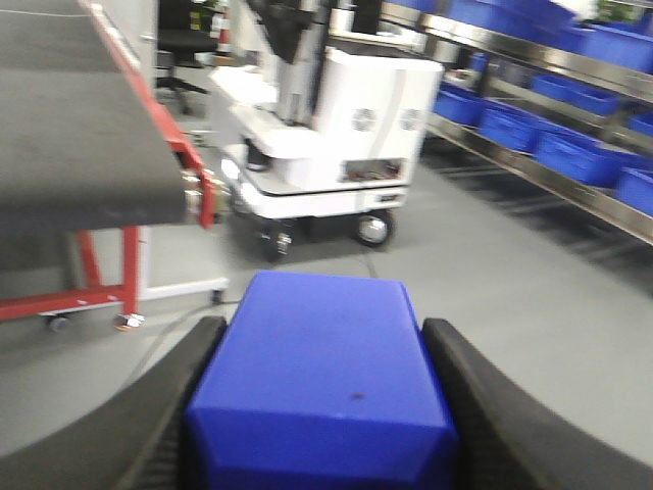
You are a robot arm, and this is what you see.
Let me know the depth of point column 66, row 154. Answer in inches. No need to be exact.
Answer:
31 in.
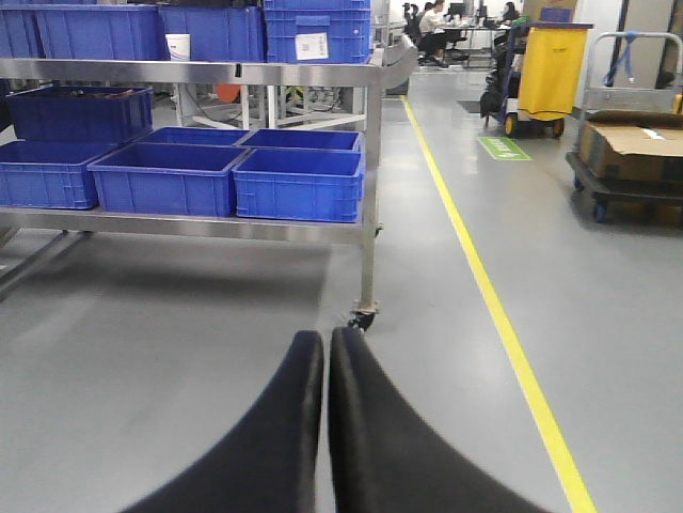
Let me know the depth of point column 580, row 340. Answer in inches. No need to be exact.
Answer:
71 in.
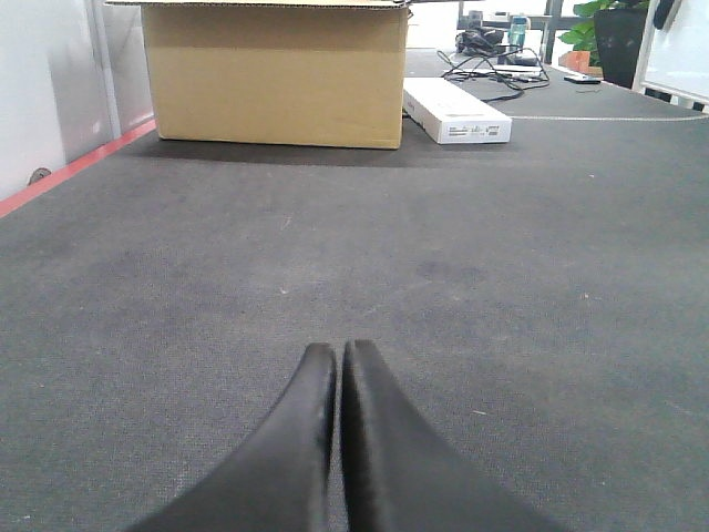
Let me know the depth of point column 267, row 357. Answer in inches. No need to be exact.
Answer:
16 in.
